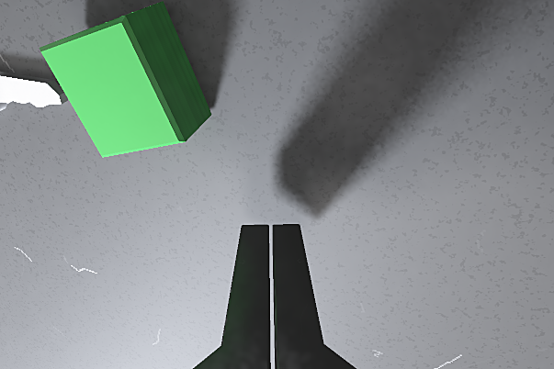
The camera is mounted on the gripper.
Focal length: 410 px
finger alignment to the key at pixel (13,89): Left by 72 millimetres, up by 33 millimetres
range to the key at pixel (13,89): 114 millimetres
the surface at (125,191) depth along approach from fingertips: 23 millimetres
